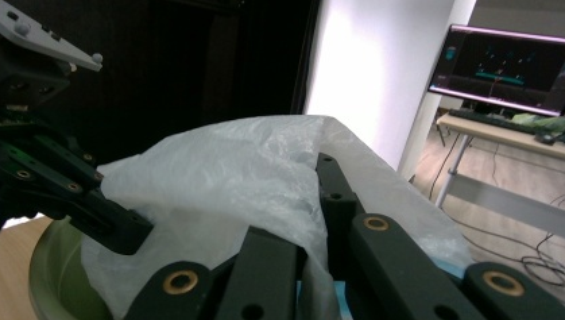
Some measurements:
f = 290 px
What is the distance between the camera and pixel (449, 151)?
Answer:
10.3 feet.
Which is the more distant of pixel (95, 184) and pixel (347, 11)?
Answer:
Pixel (347, 11).
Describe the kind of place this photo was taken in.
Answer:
An indoor room with desks
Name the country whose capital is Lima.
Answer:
Peru
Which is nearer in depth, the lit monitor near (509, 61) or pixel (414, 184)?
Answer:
The lit monitor near (509, 61).
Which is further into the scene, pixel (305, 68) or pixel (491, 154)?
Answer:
Pixel (491, 154).
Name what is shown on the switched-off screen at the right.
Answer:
The screen is on, showing a dark display
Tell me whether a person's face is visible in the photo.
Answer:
No, there is no person's face visible.
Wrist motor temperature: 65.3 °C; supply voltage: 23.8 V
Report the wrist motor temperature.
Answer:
The wrist motor temperature is 65.3 °C.
